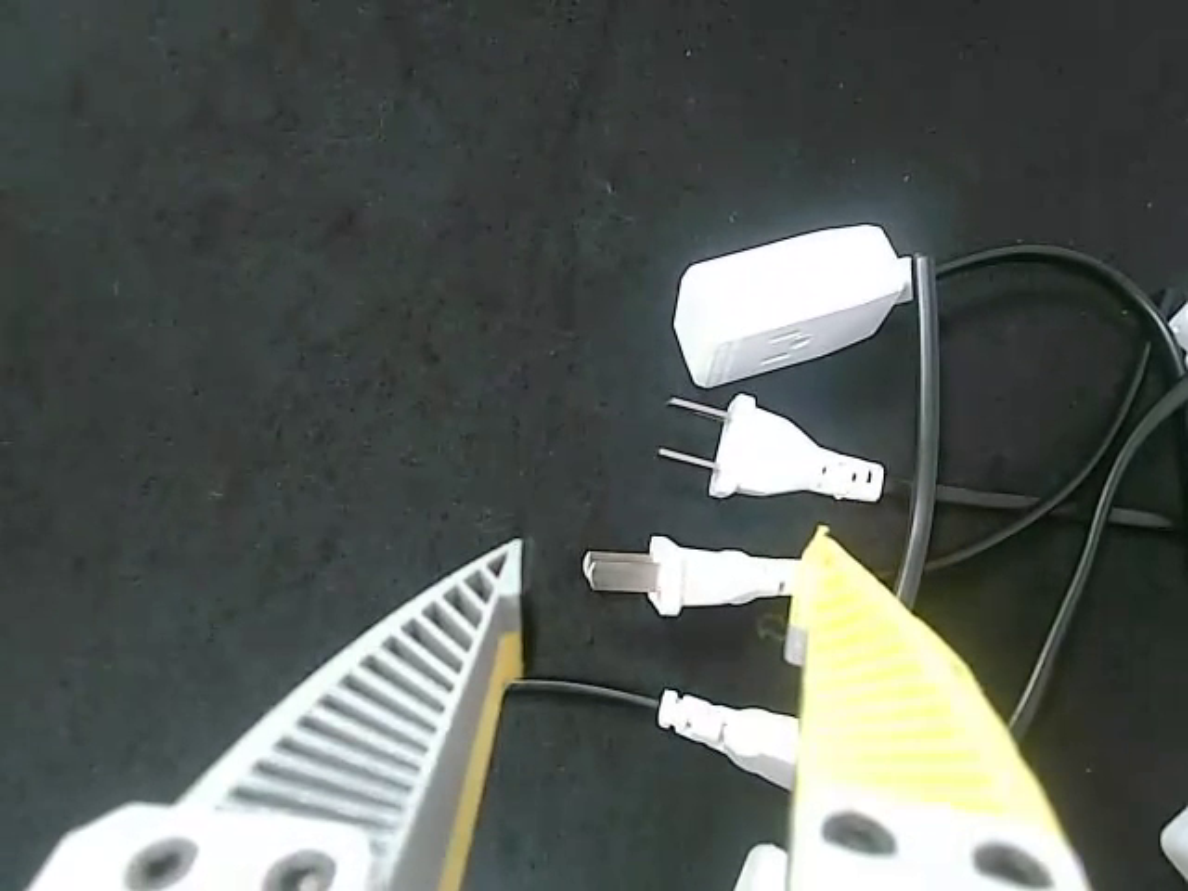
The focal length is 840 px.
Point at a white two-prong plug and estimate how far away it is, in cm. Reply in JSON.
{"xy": [691, 581], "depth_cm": 18.1}
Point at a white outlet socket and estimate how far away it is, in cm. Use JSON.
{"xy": [789, 307], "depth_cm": 18.9}
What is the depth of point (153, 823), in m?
0.074
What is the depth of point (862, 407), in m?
0.208
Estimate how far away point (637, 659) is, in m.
0.189
